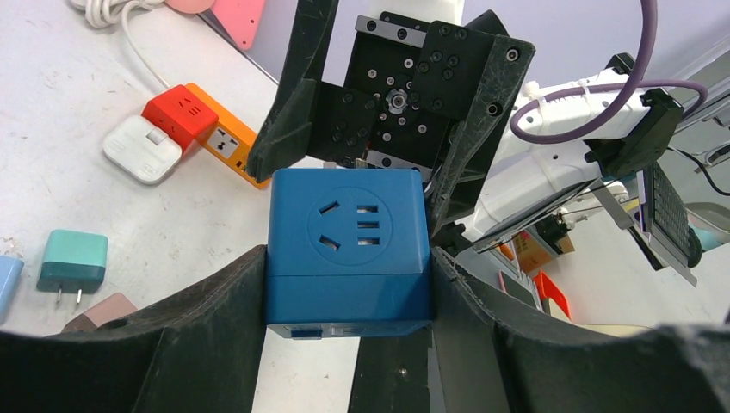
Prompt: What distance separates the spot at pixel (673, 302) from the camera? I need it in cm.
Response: 222.2

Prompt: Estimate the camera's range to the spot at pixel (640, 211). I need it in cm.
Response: 64.2

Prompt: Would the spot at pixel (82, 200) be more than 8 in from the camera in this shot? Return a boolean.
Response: True

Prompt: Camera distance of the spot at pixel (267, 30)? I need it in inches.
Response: 28.2

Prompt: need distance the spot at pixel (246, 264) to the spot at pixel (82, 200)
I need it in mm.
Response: 328

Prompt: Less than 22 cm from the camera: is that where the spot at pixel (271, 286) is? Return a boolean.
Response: True

